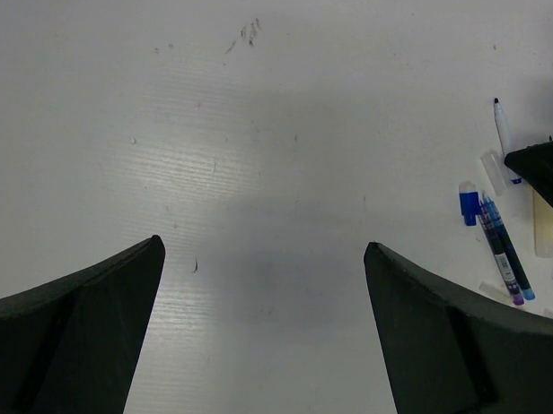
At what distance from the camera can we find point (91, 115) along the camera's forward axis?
298mm

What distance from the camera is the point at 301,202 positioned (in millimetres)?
325

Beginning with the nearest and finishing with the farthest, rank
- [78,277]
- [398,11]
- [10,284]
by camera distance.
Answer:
1. [78,277]
2. [10,284]
3. [398,11]

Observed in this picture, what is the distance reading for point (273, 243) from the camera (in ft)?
1.057

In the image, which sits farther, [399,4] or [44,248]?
[399,4]

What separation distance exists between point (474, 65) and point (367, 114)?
12.4 cm

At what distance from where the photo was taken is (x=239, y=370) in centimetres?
32.0

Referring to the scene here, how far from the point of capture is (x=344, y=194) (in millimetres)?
331

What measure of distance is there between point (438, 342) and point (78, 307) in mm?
88

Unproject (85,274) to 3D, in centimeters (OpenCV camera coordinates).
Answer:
(-5.5, 2.0, 10.2)

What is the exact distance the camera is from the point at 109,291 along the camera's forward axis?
103mm

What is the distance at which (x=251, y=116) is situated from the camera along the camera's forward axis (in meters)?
0.317

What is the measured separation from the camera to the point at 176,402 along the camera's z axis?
313 millimetres

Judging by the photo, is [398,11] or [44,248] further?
[398,11]

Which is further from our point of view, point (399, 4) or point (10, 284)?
point (399, 4)

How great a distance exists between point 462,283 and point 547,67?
0.789 ft

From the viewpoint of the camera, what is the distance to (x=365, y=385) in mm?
338

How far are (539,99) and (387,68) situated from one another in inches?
6.62

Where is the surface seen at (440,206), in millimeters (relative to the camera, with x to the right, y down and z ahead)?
(162, 0, 345)

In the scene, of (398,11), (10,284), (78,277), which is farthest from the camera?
(398,11)

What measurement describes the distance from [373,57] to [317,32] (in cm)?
5.9

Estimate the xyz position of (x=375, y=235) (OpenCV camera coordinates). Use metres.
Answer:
(0.095, 0.027, 0.336)

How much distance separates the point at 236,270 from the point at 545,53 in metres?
0.383
